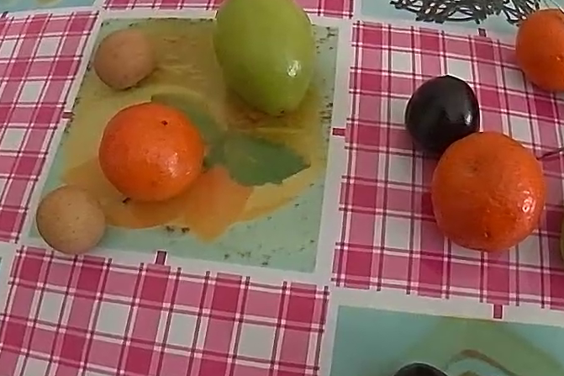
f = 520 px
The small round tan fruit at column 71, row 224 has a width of 2.5 centimeters.
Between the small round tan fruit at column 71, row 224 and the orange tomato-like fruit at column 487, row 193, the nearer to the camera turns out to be the orange tomato-like fruit.
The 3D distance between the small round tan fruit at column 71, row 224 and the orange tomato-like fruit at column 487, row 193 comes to 14.0 centimeters.
